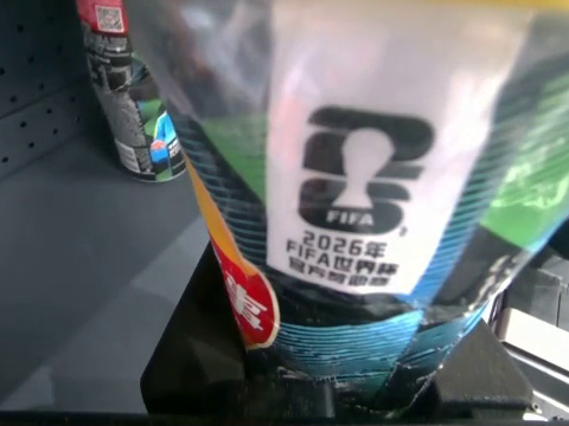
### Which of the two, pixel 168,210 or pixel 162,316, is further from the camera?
Pixel 168,210.

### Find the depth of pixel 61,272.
28.6 cm.

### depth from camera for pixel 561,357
42.0 cm.

